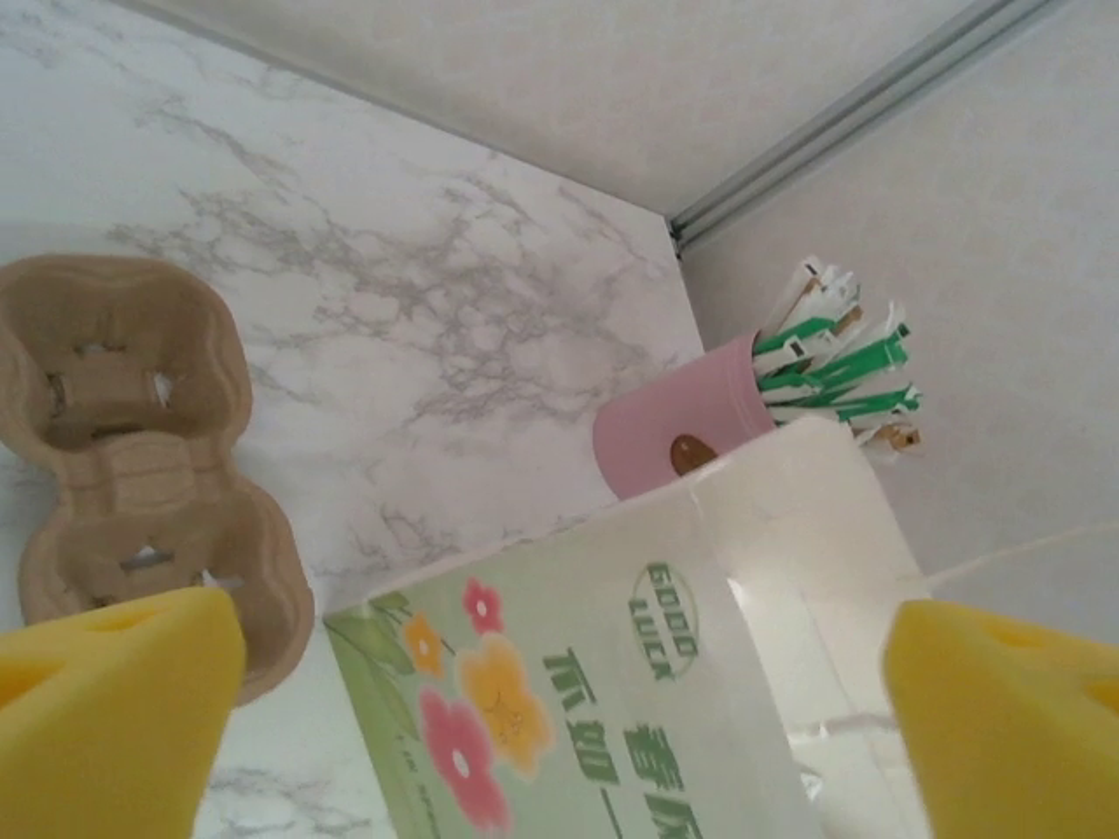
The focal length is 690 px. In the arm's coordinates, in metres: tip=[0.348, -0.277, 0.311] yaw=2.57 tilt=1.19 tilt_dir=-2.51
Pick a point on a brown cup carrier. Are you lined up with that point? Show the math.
Brown cup carrier: at (123, 357)
Spot straight below the gripper: (101, 745)
Error right in the image ~ -0.047 m (as if seen from straight overhead; perspective puts the point's pixel right of the landing spot)
Error up in the image ~ 0.175 m
Image right, in the arm's axes = (cos(yaw), sin(yaw)) = (cos(2.57), sin(2.57)) = (-0.841, 0.541)
Image up, in the arm's axes = (-sin(yaw), cos(yaw)) = (-0.541, -0.841)
Move = error right * image right + error up * image up = -0.047 * (-0.841, 0.541) + 0.175 * (-0.541, -0.841) = (-0.055, -0.173) m
Target = tip + move = (0.348, -0.277) + (-0.055, -0.173) = (0.293, -0.450) m
Distance to move = sqrt((-0.055)**2 + (-0.173)**2) = 0.182 m
Lined up (within 0.02 m)? 0.182 >= 0.02, so no
